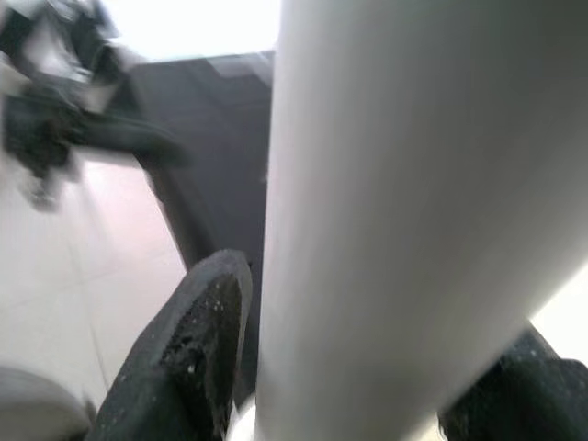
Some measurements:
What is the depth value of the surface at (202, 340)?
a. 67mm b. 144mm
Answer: a
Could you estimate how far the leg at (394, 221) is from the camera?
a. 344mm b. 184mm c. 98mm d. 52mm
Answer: d
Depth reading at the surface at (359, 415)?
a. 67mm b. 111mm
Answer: a
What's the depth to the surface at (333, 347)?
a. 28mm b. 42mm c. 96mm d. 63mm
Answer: d
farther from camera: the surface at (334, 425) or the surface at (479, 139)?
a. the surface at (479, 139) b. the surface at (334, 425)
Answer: b
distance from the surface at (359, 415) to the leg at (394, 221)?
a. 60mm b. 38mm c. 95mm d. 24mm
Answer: b
